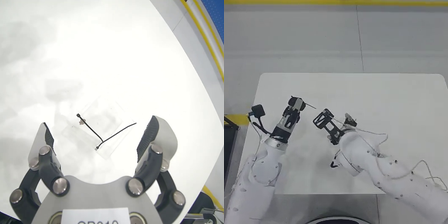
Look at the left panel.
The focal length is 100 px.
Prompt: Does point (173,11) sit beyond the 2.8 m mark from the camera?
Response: Nope.

